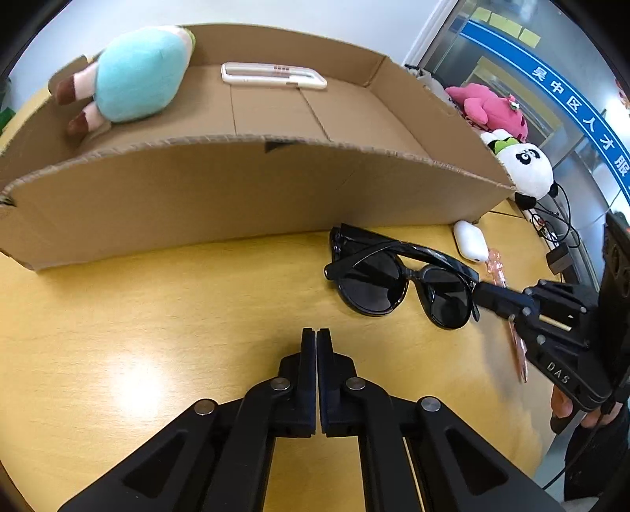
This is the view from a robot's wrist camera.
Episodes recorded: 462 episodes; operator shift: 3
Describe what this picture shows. A black gripper points at a light wooden table with an open cardboard box holding a plush toy and a white item, while another black gripper on the right reaches the sunglasses in front of the box.
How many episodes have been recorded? 462 episodes have been recorded.
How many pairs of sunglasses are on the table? One pair
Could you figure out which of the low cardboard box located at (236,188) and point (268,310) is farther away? point (268,310)
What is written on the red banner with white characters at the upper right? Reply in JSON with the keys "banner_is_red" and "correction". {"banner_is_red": false, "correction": "The banner with white characters is blue, not red."}
